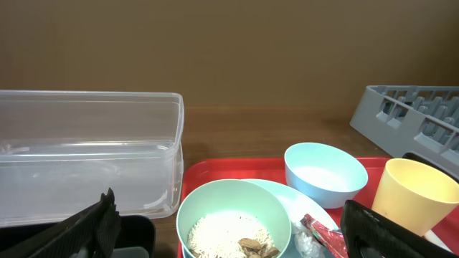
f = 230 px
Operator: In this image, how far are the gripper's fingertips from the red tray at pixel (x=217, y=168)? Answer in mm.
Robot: 293 mm.
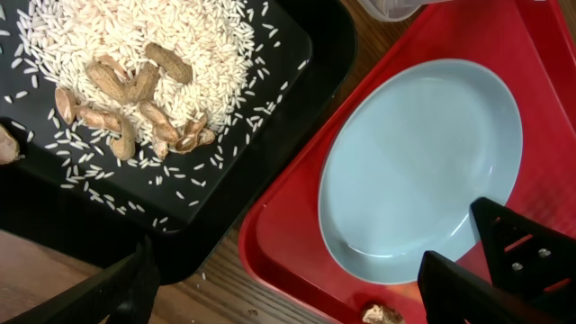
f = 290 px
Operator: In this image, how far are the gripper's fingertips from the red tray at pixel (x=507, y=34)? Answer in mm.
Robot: 253 mm.
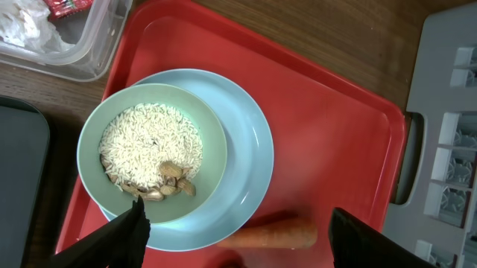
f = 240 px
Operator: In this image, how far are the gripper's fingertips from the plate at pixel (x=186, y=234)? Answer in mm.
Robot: 188 mm.
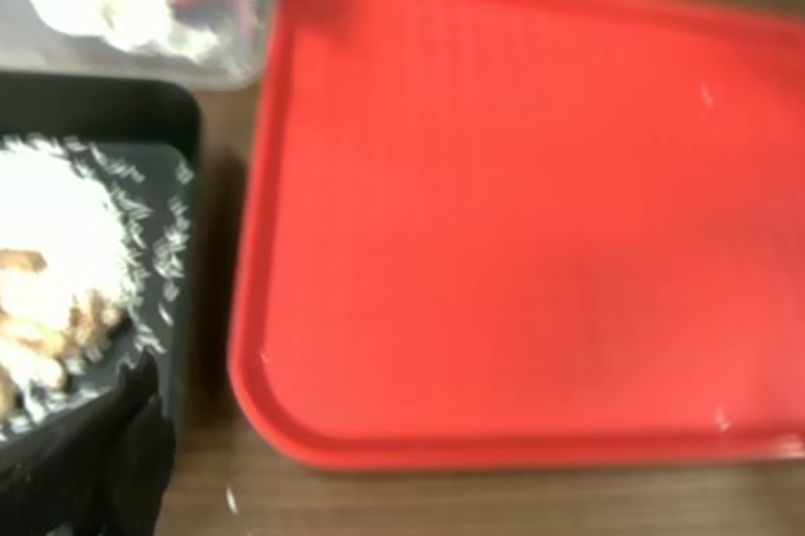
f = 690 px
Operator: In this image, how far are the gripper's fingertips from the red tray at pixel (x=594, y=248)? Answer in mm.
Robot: 280 mm.
